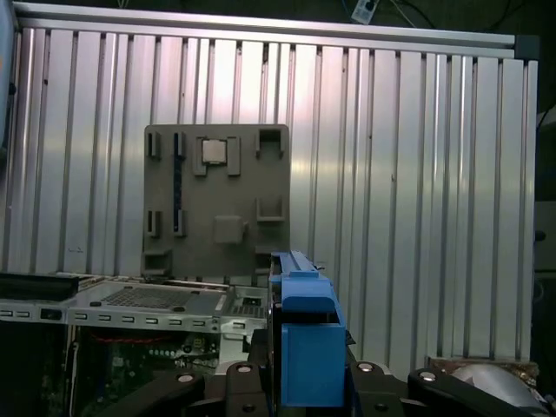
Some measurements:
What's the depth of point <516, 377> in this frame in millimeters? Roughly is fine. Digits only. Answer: 476
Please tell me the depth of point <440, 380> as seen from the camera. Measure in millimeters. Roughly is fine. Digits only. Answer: 108
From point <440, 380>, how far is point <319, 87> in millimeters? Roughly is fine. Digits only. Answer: 475
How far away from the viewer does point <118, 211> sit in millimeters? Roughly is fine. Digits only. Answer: 498
